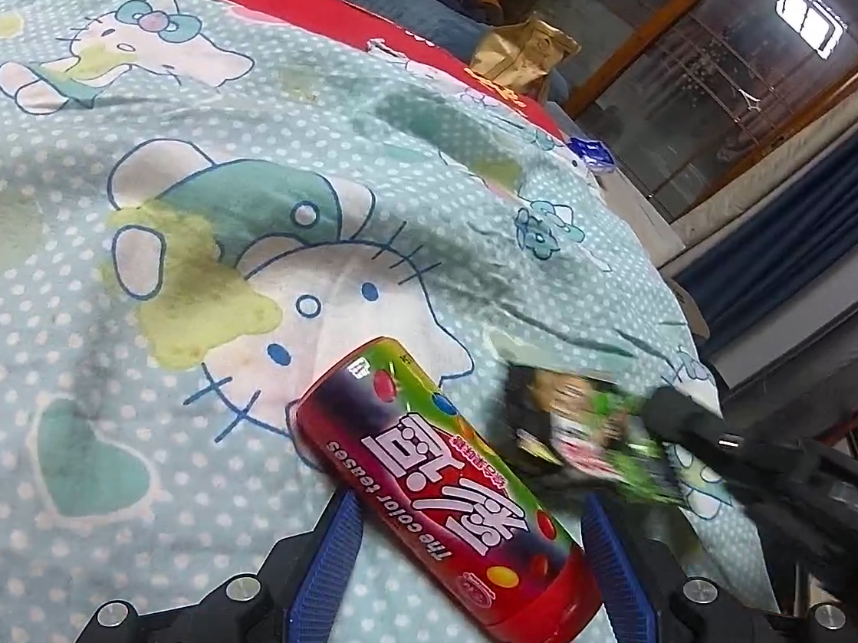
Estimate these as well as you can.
Prompt: From where this photo was taken, how far away is the candy tube located at (x=448, y=490)?
Response: Roughly 4.2 inches.

Prompt: Quick check: width of the candy tube located at (x=448, y=490)?
Response: Just about 1.3 inches.

Prompt: How far away does the green wrapper located at (x=584, y=437) sit from the point where this was shot?
Response: Around 5.6 inches.

Prompt: What's the distance between the green wrapper located at (x=584, y=437) and the candy tube located at (x=448, y=490)?
Response: It comes to 2.1 inches.

